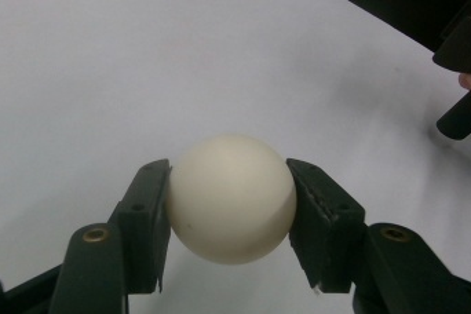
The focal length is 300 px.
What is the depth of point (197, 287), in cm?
15.1
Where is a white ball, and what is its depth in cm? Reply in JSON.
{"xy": [232, 189], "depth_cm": 7.2}
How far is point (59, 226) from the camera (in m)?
0.149
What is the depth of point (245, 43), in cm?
27.0
